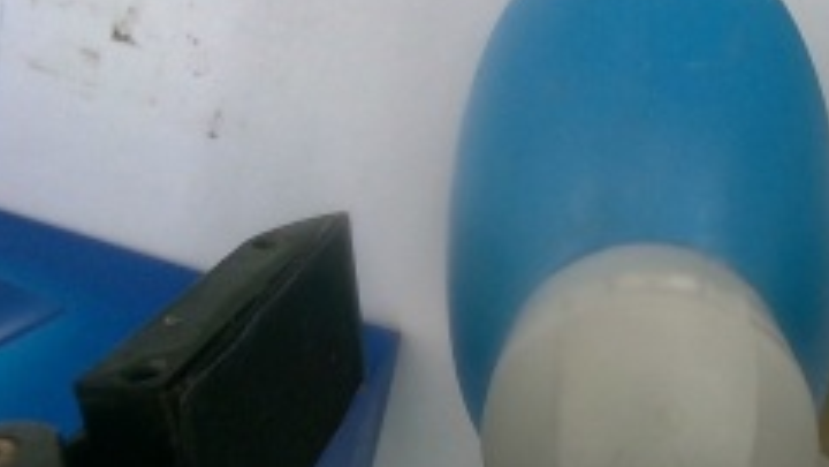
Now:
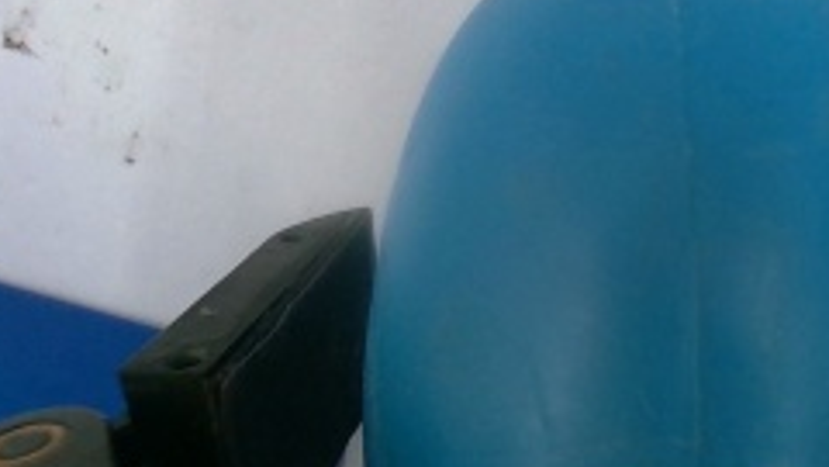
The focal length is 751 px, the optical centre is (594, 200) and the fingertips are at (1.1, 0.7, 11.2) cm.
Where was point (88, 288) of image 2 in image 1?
[172, 245]
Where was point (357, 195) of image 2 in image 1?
[405, 164]
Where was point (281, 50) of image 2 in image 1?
[342, 41]
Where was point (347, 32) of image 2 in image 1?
[397, 26]
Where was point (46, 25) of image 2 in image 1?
[148, 21]
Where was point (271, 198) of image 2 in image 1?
[330, 168]
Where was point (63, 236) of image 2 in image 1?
[155, 201]
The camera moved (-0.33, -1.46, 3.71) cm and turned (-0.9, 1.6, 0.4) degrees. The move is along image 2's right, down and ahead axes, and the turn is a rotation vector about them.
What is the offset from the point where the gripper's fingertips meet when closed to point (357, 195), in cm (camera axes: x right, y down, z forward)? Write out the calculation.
Match in image 1: (405, 164)
Lens distortion: small
Without the rotation = (405, 164) rotated by (0.9, -1.6, -0.4) degrees = (382, 153)
Shift in y = 153 - 195 = -42 px
Pixels from centre = 153 - 200 = -47 px
Depth = (focal length * move down - pixels from centre * move ahead) / shift = (751 * (-1.46) - (-47) * 3.71) / (-42) = (-1096.46 - (-174.37)) / (-42) = -922.09 / (-42) = 22.0 cm
Right of the camera = (x - centre x) * depth / focal length = (357 - 594) * 22.0 / 751 = -6.9 cm
Down from the camera = (y - centre y) * depth / focal length = (195 - 200) * 22.0 / 751 = -0.1 cm
Offset = (right, down, depth) - fingertips = (-6.9, -0.1, 22.0) - (1.1, 0.7, 11.2) = (-8.0, -0.8, 10.8) cm
Between the fingers? no
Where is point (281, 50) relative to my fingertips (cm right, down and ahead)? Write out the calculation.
Match in image 1: (342, 41)
Lens distortion: small
Without the rotation = (342, 41) rotated by (0.9, -1.6, -0.4) degrees = (316, 29)
Shift in x = 316 - 281 = 35 px
Pixels from centre = 316 - 594 = -278 px
Depth = (focal length * move right - pixels from centre * move ahead) / shift = (751 * (-0.33) - (-278) * 3.71) / 35 = (-247.83 - (-1031.38)) / 35 = 783.55 / 35 = 22.4 cm
Right of the camera = (x - centre x) * depth / focal length = (281 - 594) * 22.4 / 751 = -9.3 cm
Down from the camera = (y - centre y) * depth / focal length = (50 - 200) * 22.4 / 751 = -4.5 cm
Offset = (right, down, depth) - fingertips = (-9.3, -4.5, 22.4) - (1.1, 0.7, 11.2) = (-10.4, -5.2, 11.2) cm
Between the fingers? no
